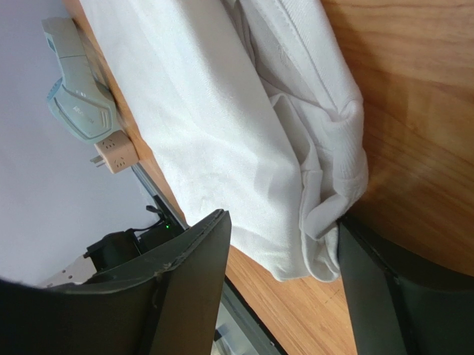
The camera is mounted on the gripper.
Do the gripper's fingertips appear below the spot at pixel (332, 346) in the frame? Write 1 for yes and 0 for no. 0
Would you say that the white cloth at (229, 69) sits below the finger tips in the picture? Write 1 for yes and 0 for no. 0
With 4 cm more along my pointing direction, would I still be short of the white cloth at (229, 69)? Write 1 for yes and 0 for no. 0
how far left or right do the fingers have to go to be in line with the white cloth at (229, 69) Left 1.9 cm
